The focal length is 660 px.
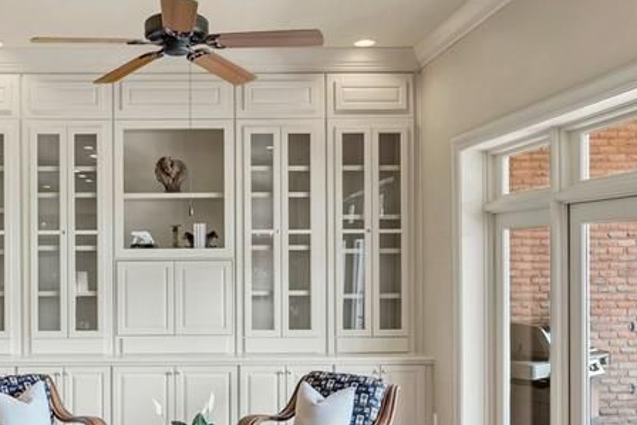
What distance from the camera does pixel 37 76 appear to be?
15.6 ft

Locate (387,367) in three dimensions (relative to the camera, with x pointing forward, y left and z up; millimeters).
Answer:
(5056, -471, -1151)

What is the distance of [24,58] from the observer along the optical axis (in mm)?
4658

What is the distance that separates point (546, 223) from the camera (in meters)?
4.01

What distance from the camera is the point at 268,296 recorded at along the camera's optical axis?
508cm

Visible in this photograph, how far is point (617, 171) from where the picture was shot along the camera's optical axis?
3.45 metres

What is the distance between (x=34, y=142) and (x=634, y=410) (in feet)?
13.3

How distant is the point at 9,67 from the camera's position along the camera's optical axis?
465 cm

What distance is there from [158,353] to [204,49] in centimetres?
265

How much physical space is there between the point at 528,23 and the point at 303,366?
2.64m

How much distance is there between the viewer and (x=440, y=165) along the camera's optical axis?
501 centimetres

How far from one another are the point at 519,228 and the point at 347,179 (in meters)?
1.37

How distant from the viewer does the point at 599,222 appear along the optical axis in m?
3.56

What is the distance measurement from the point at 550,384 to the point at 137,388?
267 centimetres

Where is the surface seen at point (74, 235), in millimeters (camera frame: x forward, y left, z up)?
(4774, 1848, -168)

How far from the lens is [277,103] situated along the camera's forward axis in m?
5.13

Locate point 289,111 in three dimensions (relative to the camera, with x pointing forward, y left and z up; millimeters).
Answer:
(5149, 254, 756)

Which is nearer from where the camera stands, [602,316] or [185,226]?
[602,316]

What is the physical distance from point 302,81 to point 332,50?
306mm
